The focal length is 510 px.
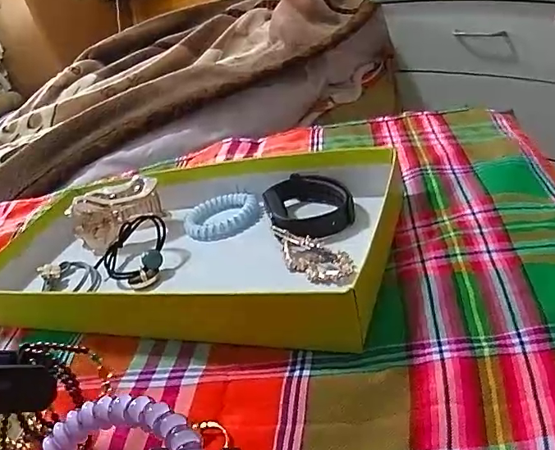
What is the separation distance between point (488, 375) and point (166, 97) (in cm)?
69.6

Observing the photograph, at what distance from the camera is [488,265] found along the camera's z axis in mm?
243

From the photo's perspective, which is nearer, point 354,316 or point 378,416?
point 378,416

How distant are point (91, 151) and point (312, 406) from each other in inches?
23.76

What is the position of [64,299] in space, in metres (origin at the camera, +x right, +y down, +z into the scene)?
(-0.118, 0.039, 0.261)

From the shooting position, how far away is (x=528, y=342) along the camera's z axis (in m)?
0.19

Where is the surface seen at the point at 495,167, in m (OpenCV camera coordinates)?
(0.149, -0.045, 0.324)

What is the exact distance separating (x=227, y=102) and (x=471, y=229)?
1.862 feet

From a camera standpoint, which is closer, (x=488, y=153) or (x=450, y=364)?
(x=450, y=364)

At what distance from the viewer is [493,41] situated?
78.7cm

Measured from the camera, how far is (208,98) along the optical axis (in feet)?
2.48

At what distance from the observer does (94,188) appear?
16.35 inches

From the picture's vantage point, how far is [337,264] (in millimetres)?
264

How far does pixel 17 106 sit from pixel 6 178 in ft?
6.51

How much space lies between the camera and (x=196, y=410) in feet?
0.68

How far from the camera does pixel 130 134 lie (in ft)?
2.36

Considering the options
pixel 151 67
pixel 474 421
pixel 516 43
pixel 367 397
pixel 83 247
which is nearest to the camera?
pixel 474 421

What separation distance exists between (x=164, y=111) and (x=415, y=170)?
487 mm

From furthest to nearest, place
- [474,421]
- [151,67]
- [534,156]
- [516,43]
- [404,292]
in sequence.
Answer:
[151,67] > [516,43] > [534,156] > [404,292] > [474,421]

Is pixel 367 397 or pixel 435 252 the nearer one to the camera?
pixel 367 397

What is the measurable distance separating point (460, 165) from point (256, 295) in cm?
20.3

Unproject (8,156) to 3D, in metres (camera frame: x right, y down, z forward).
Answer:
(-0.545, -0.167, 0.945)

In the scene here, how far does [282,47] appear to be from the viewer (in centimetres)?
90.7
